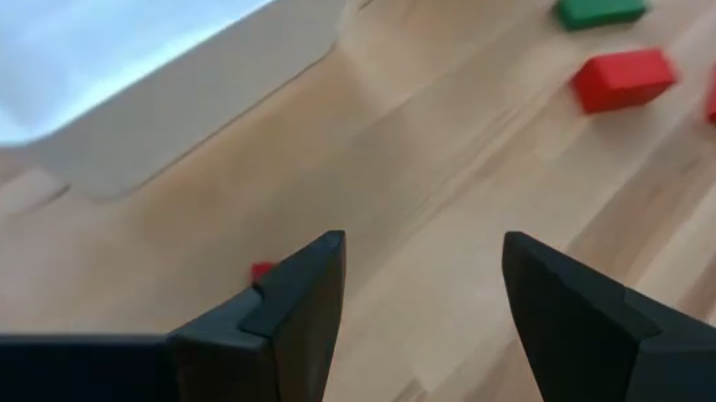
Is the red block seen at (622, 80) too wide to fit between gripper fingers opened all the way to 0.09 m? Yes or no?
No

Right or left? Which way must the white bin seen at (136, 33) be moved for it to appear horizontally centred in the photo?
Right

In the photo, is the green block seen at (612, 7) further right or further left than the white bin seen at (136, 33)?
Right

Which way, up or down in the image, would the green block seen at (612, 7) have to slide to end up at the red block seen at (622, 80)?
Down

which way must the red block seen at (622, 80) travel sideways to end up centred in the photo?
Left

